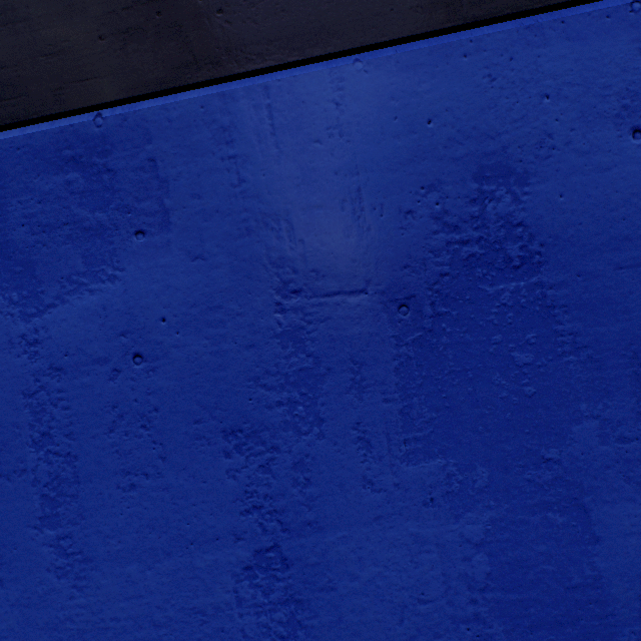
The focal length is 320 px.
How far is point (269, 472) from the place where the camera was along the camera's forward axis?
48.0 inches

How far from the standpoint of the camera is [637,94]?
1183 mm

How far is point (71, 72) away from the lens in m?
1.28

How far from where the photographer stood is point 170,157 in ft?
4.12

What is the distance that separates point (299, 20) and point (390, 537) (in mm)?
2002

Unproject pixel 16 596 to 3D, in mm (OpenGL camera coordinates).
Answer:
(-1190, -1080, -1255)

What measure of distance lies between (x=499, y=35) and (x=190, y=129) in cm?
123

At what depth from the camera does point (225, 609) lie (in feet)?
4.00

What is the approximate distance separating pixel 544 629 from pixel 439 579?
1.35 feet

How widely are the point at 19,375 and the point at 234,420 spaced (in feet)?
2.89

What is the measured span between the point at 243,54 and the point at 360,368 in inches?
51.1

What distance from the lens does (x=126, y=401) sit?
1.25 metres

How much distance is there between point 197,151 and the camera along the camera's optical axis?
4.11 feet

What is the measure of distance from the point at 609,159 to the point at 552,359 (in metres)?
0.77

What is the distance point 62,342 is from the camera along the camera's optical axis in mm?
1264

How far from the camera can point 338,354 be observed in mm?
1216

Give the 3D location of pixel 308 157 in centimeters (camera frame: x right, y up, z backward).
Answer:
(-4, 63, -123)

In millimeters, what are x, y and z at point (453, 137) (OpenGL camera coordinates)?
(501, 690, -1210)
